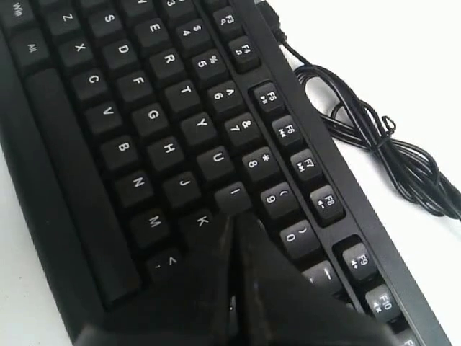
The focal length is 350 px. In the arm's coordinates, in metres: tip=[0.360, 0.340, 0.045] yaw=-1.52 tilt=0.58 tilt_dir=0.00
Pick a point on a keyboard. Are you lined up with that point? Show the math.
Keyboard: pixel (137, 130)
Spot straight below the gripper: (229, 254)
Gap right in the image ≈ -0.043 m
Gap up in the image ≈ 0.055 m
Image right, in the arm's axes = (cos(yaw), sin(yaw)) = (cos(-1.52), sin(-1.52)) = (0.051, -0.999)
Image up, in the arm's axes = (-sin(yaw), cos(yaw)) = (0.999, 0.051)
Move = gap right × image right + gap up × image up = -0.043 × (0.051, -0.999) + 0.055 × (0.999, 0.051) = (0.053, 0.046) m
New position = tip + move = (0.360, 0.340) + (0.053, 0.046) = (0.413, 0.386) m
Distance to move = √(0.053² + 0.046²) = 0.070 m
Lined up (within 0.02 m)? 0.070 ≥ 0.02, so no
